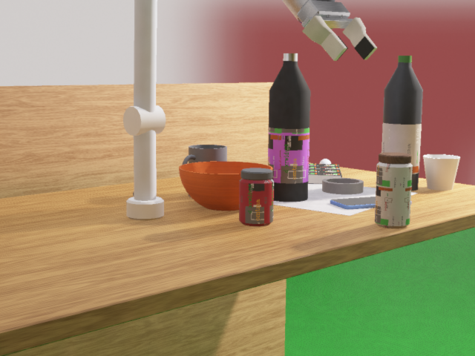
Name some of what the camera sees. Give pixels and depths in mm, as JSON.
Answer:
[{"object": "jar", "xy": [393, 190], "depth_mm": 1310}, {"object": "bottle", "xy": [403, 115], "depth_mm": 1690}]

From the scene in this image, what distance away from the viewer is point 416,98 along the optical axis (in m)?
1.690

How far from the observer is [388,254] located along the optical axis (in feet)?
14.431

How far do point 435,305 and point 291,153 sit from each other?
2.178 m

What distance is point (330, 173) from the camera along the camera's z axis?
5.981 ft

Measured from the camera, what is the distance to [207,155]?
1.585 metres

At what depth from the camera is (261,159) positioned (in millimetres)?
2199

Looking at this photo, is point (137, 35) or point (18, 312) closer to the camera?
point (18, 312)

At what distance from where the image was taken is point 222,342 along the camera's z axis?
2.178 metres

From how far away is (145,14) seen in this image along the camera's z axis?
1322 mm

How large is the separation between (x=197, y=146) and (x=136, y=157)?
30.1cm

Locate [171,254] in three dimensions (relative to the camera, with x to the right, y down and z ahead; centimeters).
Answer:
(-10.0, 11.7, 113.0)

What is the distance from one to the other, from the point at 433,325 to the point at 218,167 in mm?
1947

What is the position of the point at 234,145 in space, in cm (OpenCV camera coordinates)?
(-1.0, -9.2, 211.7)

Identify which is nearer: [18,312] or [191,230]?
[18,312]

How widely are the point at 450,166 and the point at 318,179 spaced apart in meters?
0.312

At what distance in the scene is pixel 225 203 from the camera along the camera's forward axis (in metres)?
1.440

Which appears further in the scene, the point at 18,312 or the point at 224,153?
the point at 224,153
